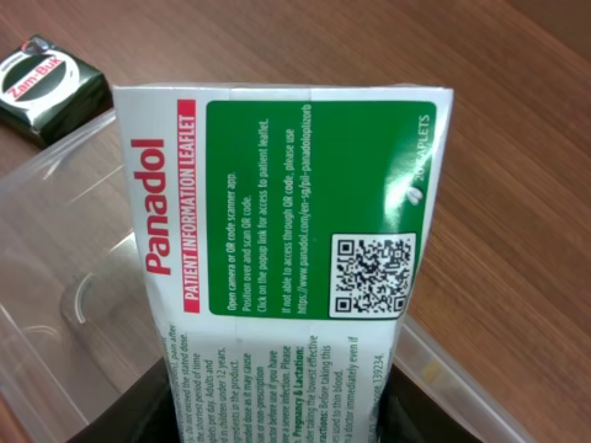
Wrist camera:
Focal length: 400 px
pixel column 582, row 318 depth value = 288 mm.
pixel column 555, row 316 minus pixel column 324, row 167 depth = 224 mm.
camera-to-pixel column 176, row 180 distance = 62 mm.
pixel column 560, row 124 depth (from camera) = 347 mm.
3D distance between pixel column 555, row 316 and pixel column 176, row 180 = 310 mm.
